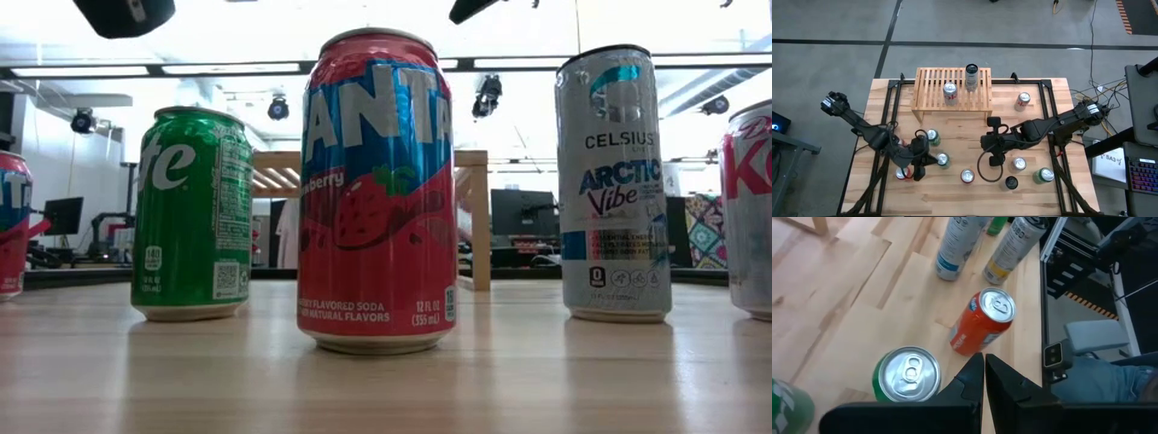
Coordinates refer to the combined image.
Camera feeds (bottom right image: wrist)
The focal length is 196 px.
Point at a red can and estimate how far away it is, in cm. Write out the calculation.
Position in the image: (982, 322)
Edge pixels: (963, 311), (1000, 334)
Span in pixels = √((1000 - 963)² + (334 - 311)²) = 44 px
Actual span ≈ 5.9 cm
Distance = focal length × actual span / span in pixels = 196 × 5.9 / 44 = 26.3 cm
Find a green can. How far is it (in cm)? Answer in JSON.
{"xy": [907, 375], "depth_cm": 17.5}
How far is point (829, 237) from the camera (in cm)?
34.7
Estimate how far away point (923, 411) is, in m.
0.034
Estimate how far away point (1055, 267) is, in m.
0.696
